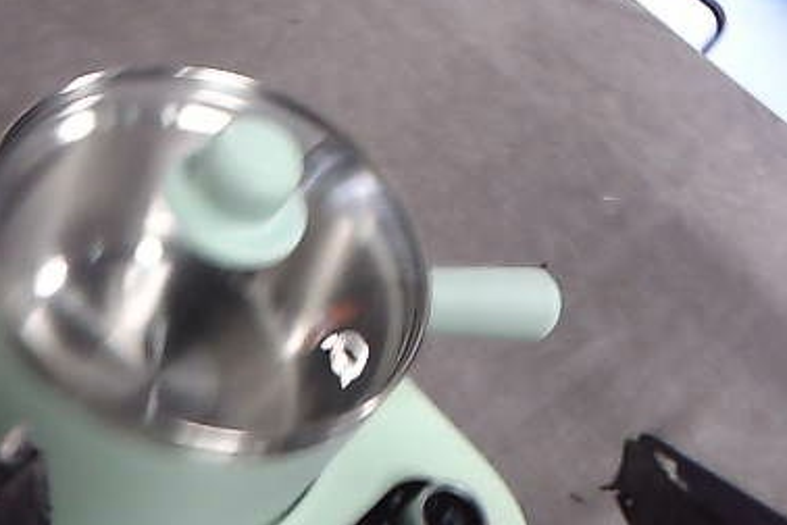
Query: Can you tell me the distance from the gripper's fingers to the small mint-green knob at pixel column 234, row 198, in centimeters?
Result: Around 18 cm to the small mint-green knob at pixel column 234, row 198.
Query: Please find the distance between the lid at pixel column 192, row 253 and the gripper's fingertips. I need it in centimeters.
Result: Around 18 cm to the lid at pixel column 192, row 253.
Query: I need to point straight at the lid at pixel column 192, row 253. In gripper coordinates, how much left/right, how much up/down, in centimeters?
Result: Aligning the claw with the lid at pixel column 192, row 253 in the gripper frame takes 5 cm to the left and 4 cm down.
